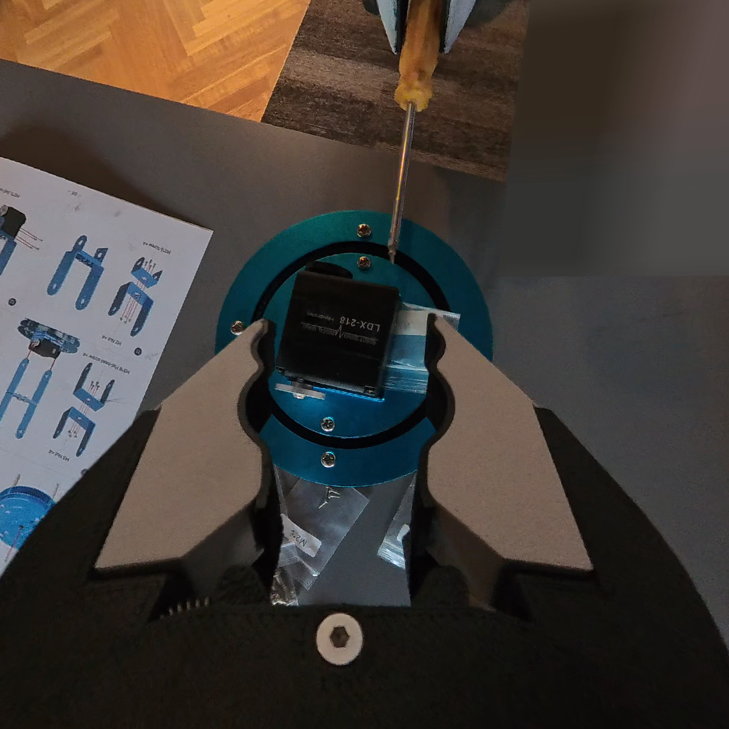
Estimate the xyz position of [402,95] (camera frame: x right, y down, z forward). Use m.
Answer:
(0.016, -0.118, 0.176)

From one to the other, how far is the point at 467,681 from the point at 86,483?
7.1 centimetres

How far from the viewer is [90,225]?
27.5cm

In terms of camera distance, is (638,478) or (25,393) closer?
(638,478)

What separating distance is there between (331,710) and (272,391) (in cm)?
13.5

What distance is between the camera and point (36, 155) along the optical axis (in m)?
0.29

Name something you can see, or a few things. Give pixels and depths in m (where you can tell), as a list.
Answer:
- small clear bag (413, 345)
- black servo (337, 340): 0.148 m

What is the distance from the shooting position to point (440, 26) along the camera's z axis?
0.18 m

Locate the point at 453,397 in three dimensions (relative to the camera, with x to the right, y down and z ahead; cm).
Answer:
(2.1, 0.7, 9.7)

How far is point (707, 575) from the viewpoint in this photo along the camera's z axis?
21.3 centimetres

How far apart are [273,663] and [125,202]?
12.44 inches

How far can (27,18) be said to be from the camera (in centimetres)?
182.9

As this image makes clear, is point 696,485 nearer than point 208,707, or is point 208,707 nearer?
point 208,707

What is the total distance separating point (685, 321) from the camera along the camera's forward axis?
0.23 m

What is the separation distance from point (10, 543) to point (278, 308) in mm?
246

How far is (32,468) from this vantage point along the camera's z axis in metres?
0.26

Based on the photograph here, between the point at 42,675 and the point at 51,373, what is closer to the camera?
the point at 42,675

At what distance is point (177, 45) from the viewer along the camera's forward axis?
169.8 cm
